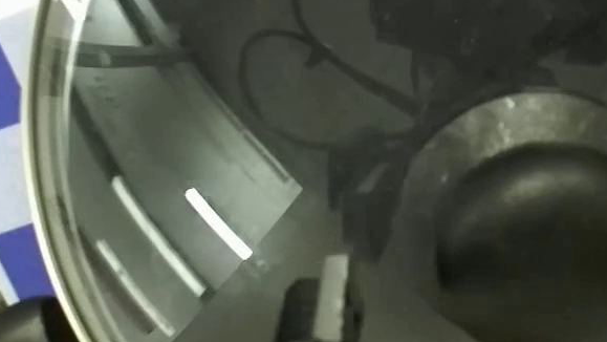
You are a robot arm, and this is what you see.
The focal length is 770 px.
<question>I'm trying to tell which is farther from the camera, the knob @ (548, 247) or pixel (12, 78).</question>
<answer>pixel (12, 78)</answer>
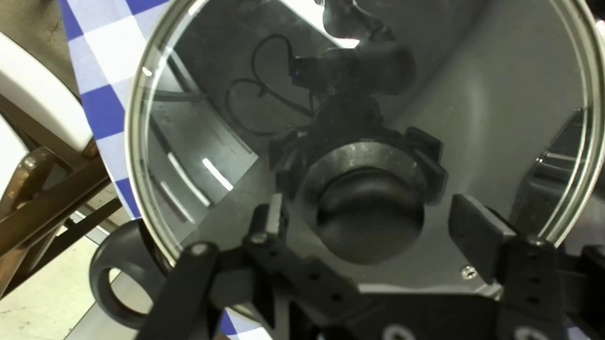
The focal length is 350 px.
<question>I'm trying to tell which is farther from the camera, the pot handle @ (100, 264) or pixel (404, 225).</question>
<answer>the pot handle @ (100, 264)</answer>
